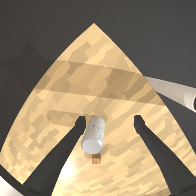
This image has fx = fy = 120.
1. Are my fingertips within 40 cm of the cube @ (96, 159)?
yes
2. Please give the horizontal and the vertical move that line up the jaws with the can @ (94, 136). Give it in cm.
3.6 cm to the left, 8.0 cm down
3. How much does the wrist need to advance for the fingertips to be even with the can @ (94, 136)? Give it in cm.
8.7 cm
